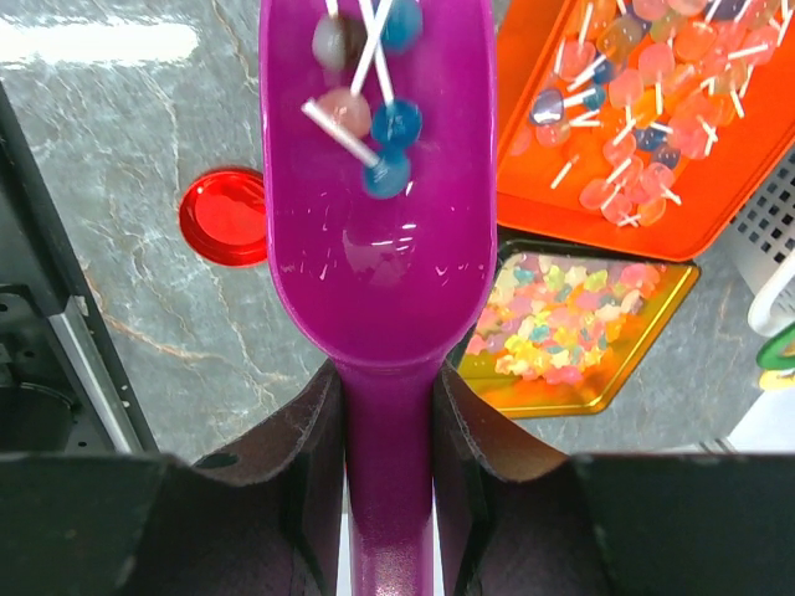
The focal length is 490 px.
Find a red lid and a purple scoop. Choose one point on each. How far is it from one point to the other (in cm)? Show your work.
Red lid: pixel (221, 210), depth: about 29.5 cm
Purple scoop: pixel (385, 279), depth: about 12.5 cm
Offset in the image plane: about 11.4 cm
Depth offset = 29.5 - 12.5 = 17.0 cm
Total distance = sqrt(offset in the image plane^2 + depth offset^2) = sqrt(11.4^2 + 17.0^2) = 20.5 cm
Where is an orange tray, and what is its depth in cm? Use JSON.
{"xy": [713, 185], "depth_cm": 33.3}
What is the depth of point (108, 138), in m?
0.259
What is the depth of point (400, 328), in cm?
12.1
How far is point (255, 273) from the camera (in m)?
0.333
